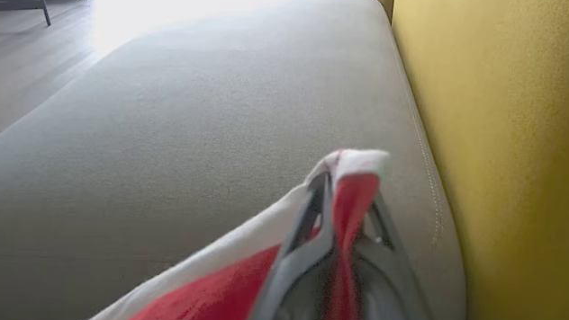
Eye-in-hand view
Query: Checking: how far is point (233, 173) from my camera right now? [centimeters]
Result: It's 48 cm away.
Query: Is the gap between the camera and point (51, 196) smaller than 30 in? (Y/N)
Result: Y
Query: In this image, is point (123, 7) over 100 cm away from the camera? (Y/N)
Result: Y
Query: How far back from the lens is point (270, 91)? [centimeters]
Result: Close to 64 cm.
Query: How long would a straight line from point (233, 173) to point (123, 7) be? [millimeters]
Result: Around 1956 mm, point to point.
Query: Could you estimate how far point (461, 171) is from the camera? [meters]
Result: Its depth is about 0.45 m.
